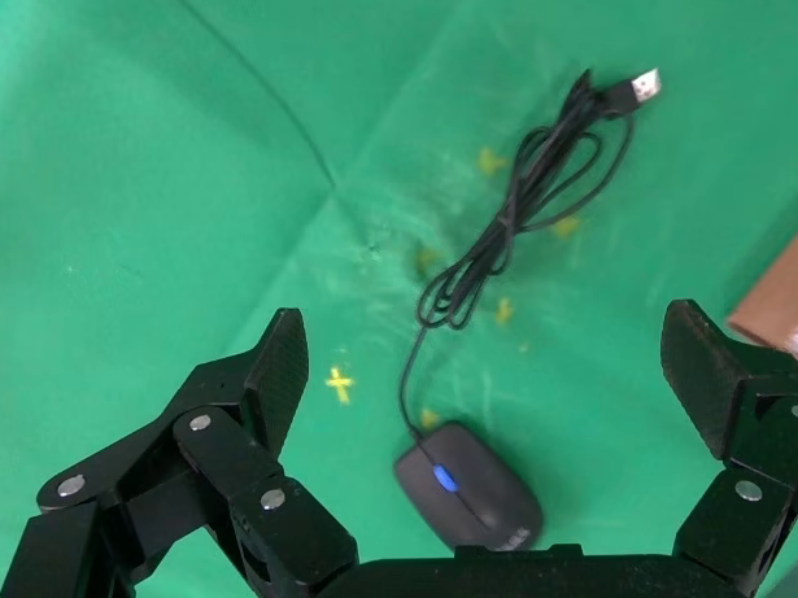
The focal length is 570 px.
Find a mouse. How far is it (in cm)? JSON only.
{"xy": [469, 485], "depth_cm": 34.9}
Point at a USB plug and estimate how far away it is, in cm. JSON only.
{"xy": [642, 84], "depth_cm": 29.6}
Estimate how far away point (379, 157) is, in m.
0.292
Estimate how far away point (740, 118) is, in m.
0.313
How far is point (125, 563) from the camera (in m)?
0.089
